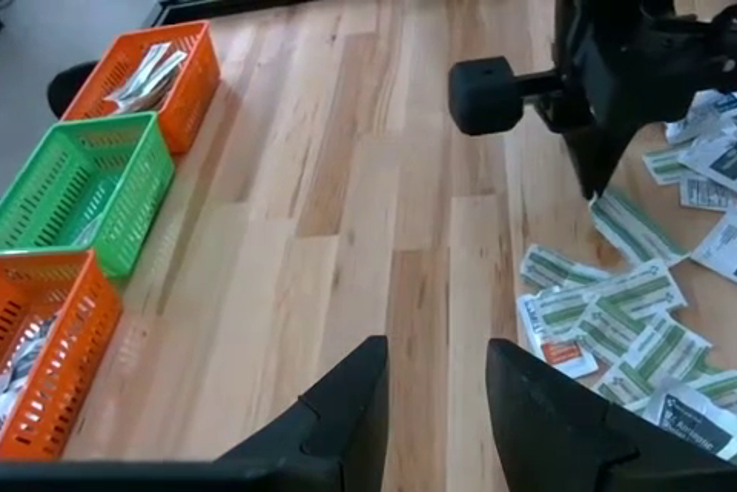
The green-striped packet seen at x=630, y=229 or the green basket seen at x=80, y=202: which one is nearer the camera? the green-striped packet
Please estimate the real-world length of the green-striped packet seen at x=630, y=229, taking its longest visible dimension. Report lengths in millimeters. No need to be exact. 60 millimetres
